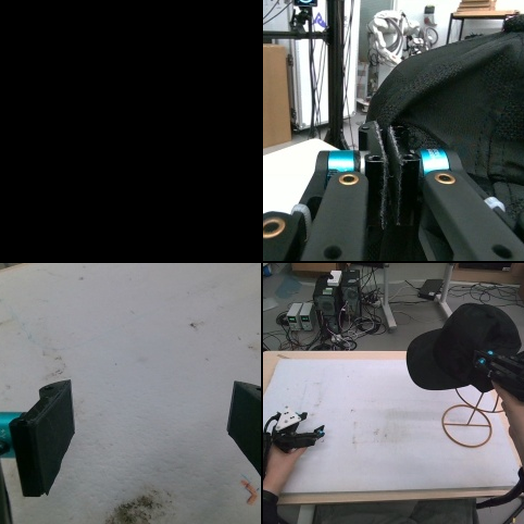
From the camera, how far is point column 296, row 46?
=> roughly 1.89 meters
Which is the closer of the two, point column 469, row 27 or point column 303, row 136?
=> point column 303, row 136
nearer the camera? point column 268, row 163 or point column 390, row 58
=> point column 268, row 163
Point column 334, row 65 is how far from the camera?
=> roughly 1.48 meters
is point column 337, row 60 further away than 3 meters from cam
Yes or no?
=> no
